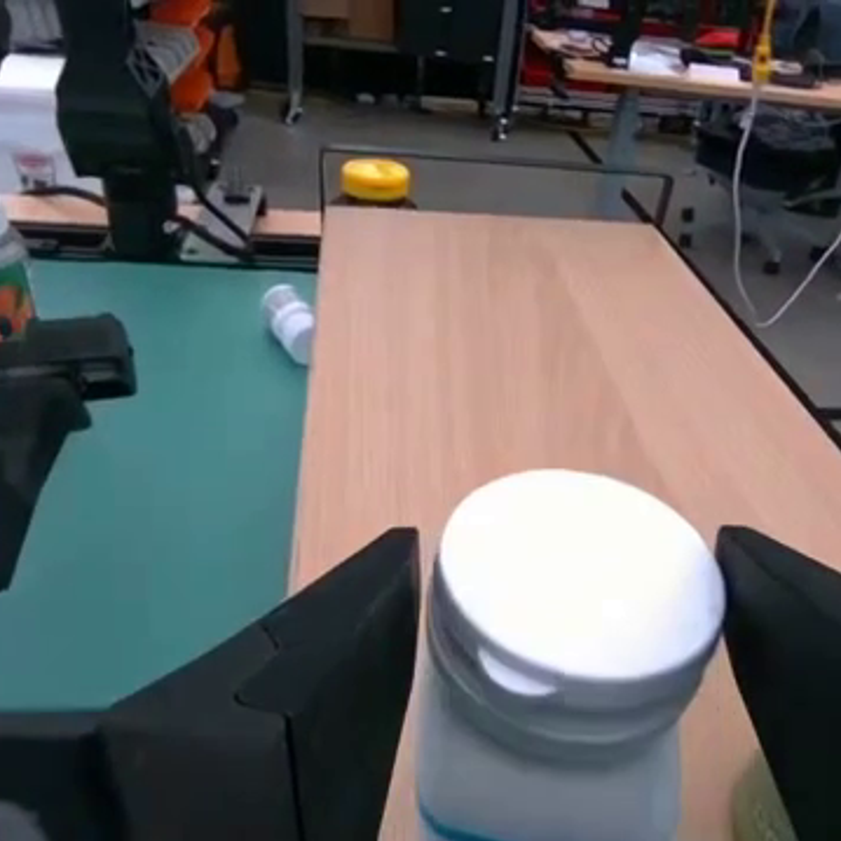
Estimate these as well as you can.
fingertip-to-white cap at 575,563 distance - 1.3 cm.
